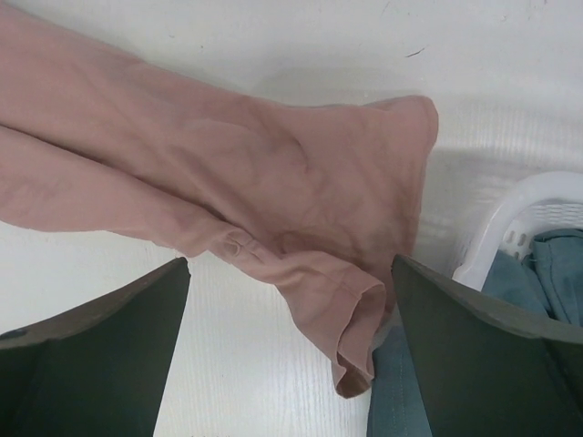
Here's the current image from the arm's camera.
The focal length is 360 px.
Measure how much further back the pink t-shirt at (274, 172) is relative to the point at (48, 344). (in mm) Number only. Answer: 211
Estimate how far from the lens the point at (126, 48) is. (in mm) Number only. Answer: 277
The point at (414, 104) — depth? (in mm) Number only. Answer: 261
